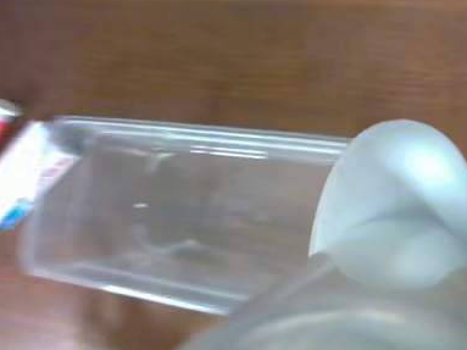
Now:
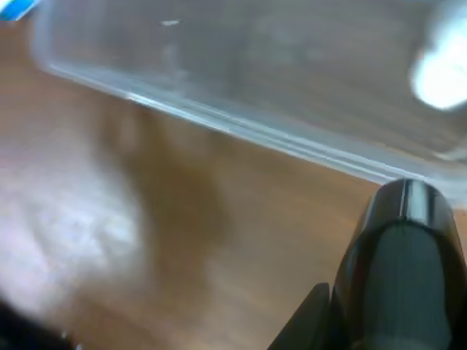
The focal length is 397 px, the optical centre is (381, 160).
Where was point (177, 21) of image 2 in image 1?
[146, 204]
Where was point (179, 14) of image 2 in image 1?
[149, 196]
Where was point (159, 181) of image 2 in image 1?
out of view
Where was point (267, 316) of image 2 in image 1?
out of view
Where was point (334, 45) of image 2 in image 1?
[276, 201]
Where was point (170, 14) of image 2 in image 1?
[140, 198]
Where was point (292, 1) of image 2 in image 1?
[237, 172]
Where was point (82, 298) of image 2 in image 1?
out of view
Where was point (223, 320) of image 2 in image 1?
out of view
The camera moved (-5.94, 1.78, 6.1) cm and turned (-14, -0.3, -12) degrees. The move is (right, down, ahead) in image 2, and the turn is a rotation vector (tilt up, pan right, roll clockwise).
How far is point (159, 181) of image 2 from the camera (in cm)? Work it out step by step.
Same point in image 1: out of view, so can't triangulate
Depth ≈ 37.1 cm
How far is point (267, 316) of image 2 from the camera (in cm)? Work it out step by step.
Same point in image 1: out of view, so can't triangulate
Depth ≈ 35.2 cm
